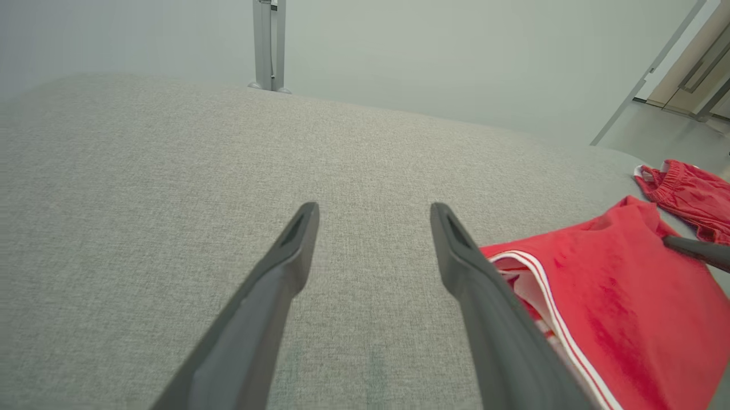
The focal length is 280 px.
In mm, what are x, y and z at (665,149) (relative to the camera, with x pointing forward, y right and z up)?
(2029, 2338, 433)

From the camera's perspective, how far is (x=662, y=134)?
216.6 centimetres

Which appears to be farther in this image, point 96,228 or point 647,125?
point 647,125

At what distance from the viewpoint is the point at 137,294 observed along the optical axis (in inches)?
6.19

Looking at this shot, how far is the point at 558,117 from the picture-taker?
753mm

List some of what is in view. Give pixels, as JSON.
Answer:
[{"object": "darker garment", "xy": [685, 190]}]

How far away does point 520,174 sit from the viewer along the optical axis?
12.96 inches

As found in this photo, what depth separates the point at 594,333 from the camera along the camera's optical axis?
167 mm

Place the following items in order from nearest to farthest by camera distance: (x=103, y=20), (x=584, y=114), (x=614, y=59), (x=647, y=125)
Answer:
(x=103, y=20), (x=614, y=59), (x=584, y=114), (x=647, y=125)

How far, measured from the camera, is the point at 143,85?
0.327 m

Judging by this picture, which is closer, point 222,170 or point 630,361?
point 630,361

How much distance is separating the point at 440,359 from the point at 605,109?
91.5 centimetres

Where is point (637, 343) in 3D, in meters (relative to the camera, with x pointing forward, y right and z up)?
(0.167, 0.170, -0.087)

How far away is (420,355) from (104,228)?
0.220 meters

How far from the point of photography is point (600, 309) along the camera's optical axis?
0.178m

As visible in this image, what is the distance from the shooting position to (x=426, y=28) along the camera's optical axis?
593 millimetres

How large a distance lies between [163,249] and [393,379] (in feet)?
0.536

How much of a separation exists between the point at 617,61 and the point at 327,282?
35.14 inches
